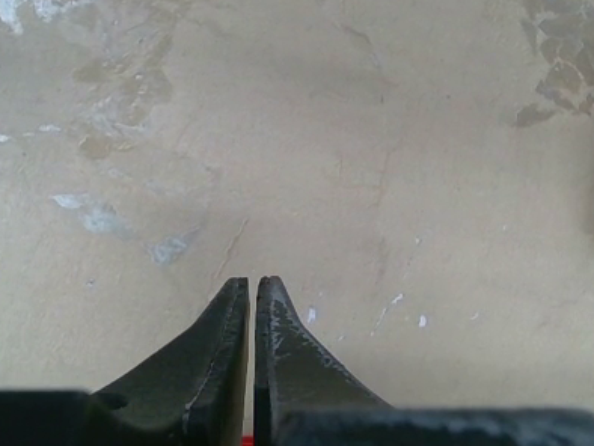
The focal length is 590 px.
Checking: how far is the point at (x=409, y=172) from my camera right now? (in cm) 35.1 centimetres
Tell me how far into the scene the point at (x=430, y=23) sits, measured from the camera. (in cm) 35.4 centimetres
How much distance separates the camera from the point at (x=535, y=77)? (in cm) 38.2 centimetres
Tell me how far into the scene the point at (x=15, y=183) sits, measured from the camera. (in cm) 27.6 centimetres
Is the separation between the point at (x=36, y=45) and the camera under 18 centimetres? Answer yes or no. no
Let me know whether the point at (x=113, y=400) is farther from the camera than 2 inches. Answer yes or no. yes
